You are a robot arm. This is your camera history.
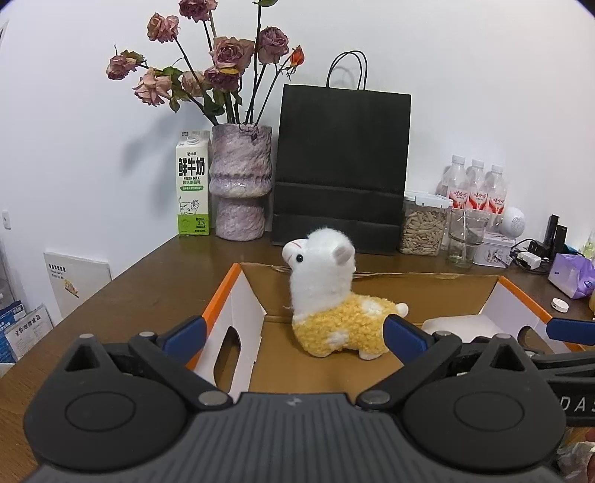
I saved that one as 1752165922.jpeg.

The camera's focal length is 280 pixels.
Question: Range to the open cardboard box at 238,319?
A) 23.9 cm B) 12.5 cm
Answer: A) 23.9 cm

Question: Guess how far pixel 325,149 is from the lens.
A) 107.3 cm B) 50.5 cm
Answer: B) 50.5 cm

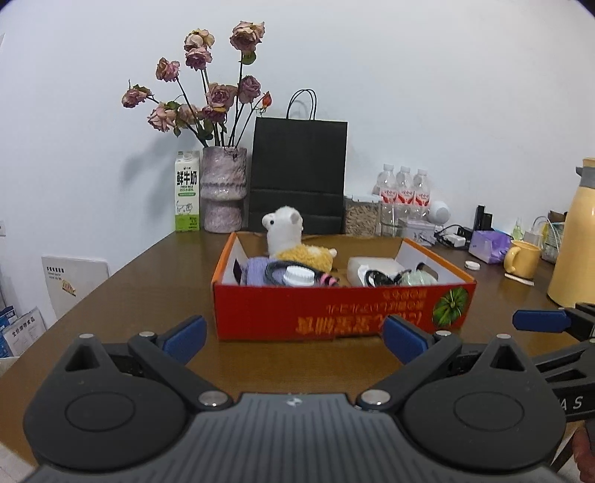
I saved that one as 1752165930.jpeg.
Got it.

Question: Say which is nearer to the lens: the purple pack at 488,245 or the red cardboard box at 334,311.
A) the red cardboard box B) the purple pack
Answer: A) the red cardboard box

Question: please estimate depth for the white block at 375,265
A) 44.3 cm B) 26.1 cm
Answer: A) 44.3 cm

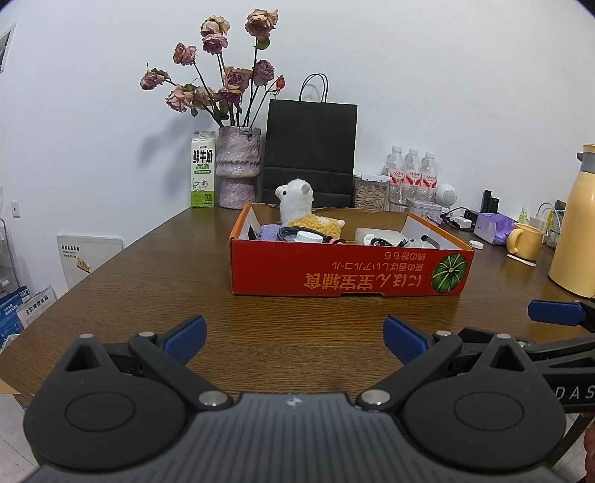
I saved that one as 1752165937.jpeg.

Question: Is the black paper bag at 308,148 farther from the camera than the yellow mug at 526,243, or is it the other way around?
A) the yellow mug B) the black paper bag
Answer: B) the black paper bag

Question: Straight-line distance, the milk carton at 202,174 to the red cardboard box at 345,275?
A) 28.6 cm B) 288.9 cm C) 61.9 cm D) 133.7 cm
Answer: C) 61.9 cm

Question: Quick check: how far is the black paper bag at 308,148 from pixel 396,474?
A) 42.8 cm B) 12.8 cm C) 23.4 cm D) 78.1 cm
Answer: D) 78.1 cm

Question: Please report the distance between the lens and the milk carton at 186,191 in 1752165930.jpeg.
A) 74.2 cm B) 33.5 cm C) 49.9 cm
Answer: A) 74.2 cm

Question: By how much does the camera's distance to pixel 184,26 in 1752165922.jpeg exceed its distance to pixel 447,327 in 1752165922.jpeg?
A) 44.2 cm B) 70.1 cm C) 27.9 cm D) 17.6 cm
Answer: C) 27.9 cm

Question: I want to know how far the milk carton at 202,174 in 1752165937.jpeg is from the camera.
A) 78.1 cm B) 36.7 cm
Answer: A) 78.1 cm

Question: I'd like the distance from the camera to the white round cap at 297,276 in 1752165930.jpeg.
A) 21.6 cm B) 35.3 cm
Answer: B) 35.3 cm

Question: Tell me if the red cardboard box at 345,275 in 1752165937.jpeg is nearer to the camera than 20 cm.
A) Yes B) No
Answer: B) No

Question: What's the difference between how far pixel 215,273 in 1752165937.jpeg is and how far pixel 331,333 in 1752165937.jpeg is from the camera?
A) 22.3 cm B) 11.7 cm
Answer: B) 11.7 cm

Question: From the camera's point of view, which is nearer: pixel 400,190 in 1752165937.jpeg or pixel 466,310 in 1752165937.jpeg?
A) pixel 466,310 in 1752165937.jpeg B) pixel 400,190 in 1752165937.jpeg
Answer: A) pixel 466,310 in 1752165937.jpeg

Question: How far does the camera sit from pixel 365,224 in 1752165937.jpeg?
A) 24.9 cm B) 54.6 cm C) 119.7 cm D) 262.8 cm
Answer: B) 54.6 cm

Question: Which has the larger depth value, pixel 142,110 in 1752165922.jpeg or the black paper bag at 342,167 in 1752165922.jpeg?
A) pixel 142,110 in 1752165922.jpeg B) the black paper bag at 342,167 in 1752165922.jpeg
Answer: A) pixel 142,110 in 1752165922.jpeg

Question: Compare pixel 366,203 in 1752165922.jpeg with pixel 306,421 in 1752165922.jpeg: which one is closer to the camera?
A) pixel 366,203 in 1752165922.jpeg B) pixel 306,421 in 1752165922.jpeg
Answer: B) pixel 306,421 in 1752165922.jpeg

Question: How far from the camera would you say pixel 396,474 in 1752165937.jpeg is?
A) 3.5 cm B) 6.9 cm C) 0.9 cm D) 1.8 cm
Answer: A) 3.5 cm

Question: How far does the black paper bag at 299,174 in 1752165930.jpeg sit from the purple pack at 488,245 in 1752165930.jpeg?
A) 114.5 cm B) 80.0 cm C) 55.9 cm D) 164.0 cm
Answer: C) 55.9 cm

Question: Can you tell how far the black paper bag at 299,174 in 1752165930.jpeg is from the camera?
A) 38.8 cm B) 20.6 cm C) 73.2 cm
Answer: C) 73.2 cm

